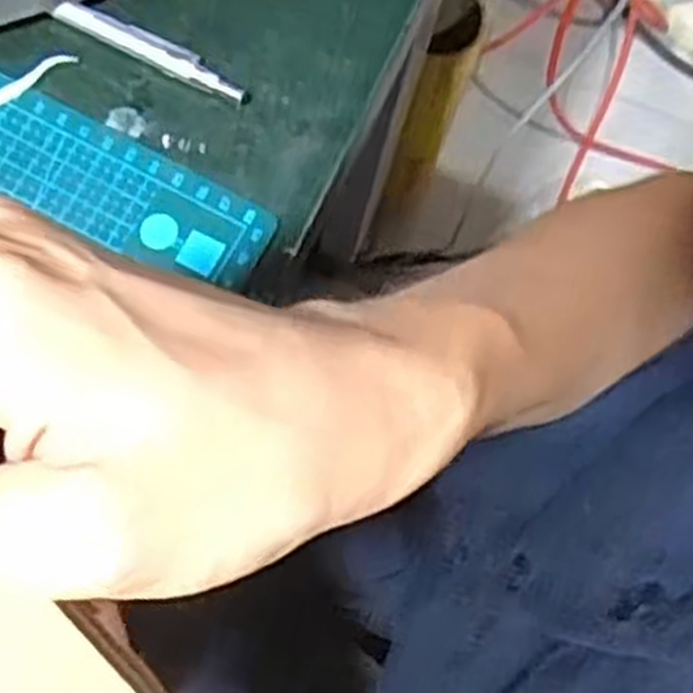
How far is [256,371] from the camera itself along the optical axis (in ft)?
0.593

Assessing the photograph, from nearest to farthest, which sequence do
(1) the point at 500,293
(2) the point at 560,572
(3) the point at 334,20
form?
(1) the point at 500,293, (2) the point at 560,572, (3) the point at 334,20

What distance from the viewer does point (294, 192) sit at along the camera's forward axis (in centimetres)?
37.4

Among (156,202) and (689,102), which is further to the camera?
(689,102)

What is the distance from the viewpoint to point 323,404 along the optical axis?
189mm

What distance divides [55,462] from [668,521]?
0.170 metres

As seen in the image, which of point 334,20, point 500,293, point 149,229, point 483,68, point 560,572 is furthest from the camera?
point 483,68

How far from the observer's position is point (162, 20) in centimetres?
38.1

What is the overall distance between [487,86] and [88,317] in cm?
112.8

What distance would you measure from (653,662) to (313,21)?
263 millimetres

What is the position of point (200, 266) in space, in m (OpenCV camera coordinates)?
(-0.052, -0.028, 0.356)

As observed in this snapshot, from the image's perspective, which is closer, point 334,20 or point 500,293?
point 500,293

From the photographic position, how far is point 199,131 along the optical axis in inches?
14.78

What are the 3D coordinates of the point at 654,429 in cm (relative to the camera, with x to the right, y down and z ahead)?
(8.4, 2.3, 29.1)

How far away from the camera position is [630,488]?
289mm

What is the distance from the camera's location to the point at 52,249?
0.564 feet

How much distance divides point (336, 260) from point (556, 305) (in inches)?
34.26

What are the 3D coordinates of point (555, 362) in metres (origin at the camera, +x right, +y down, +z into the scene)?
(0.052, 0.004, 0.264)

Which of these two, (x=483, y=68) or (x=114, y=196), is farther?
(x=483, y=68)

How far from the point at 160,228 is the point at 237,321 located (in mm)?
180

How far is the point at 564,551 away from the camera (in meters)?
0.308

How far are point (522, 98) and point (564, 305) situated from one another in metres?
1.019

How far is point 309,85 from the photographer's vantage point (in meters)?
0.384
